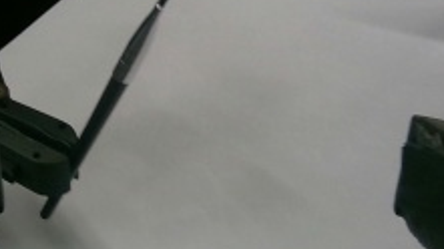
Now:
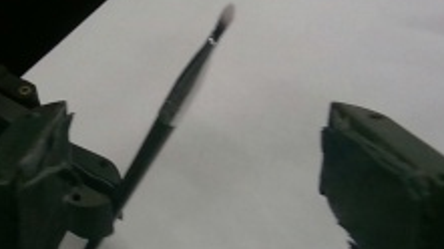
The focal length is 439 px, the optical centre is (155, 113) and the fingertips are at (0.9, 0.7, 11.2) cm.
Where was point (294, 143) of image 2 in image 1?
[244, 125]
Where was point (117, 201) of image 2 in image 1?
[73, 161]
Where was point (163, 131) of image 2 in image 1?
[116, 90]
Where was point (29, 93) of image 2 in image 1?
out of view
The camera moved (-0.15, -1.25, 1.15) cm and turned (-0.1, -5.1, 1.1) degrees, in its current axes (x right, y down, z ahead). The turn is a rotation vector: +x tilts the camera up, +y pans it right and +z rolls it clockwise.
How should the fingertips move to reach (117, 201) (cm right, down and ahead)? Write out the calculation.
In image 1: (73, 161)
Lens distortion: small
Corrected for the turn = (73, 161) rotated by (0.1, 5.1, -1.1) degrees = (114, 161)
Disparity in y = 161 - 201 = -40 px
Pixels from centre = 161 - 113 = 48 px
Depth = (focal length * move down - pixels from centre * move ahead) / disparity = (439 * (-1.25) - 48 * 1.15) / (-40) = (-548.75 - 55.2) / (-40) = -603.95 / (-40) = 15.1 cm
Right of the camera = (x - centre x) * depth / focal length = (117 - 155) * 15.1 / 439 = -1.3 cm
Down from the camera = (y - centre y) * depth / focal length = (201 - 113) * 15.1 / 439 = 3.0 cm
From the fingertips = (right, down, depth) - fingertips = (-1.3, 3.0, 15.1) - (0.9, 0.7, 11.2) = (-2.2, 2.3, 3.9) cm
Between the fingers? no
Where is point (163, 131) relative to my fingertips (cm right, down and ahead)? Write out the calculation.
In image 1: (116, 90)
Lens distortion: small
Corrected for the turn = (116, 90) rotated by (0.1, 5.1, -1.1) degrees = (155, 90)
Disparity in y = 90 - 131 = -41 px
Pixels from centre = 90 - 113 = -23 px
Depth = (focal length * move down - pixels from centre * move ahead) / disparity = (439 * (-1.25) - (-23) * 1.15) / (-41) = (-548.75 - (-26.45)) / (-41) = -522.3 / (-41) = 12.7 cm
Right of the camera = (x - centre x) * depth / focal length = (163 - 155) * 12.7 / 439 = 0.2 cm
Down from the camera = (y - centre y) * depth / focal length = (131 - 113) * 12.7 / 439 = 0.5 cm
From the fingertips = (right, down, depth) - fingertips = (0.2, 0.5, 12.7) - (0.9, 0.7, 11.2) = (-0.7, -0.2, 1.5) cm
Between the fingers? no
